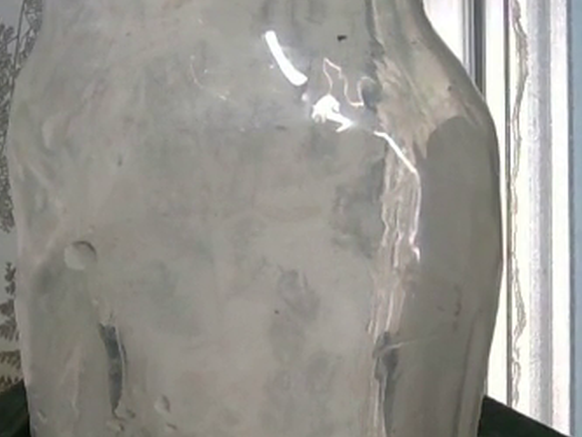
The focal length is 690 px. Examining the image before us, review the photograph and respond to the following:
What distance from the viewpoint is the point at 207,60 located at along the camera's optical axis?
7.3 cm

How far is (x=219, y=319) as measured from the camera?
0.075 meters

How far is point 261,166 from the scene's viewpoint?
7.3cm

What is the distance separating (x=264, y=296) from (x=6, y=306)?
0.311 meters

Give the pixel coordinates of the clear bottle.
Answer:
(252,327)

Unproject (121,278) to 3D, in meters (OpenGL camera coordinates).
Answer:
(-0.019, -0.007, -0.076)

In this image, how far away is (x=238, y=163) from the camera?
0.240 ft

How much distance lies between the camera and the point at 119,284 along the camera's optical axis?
76mm

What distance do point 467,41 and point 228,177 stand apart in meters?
0.300

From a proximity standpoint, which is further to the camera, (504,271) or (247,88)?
(504,271)

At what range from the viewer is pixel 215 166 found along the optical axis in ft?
0.241

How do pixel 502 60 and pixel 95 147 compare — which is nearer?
pixel 95 147

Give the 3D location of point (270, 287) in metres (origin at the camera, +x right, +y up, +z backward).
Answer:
(-0.002, -0.008, -0.074)

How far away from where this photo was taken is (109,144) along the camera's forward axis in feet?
0.246

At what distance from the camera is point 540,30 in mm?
345
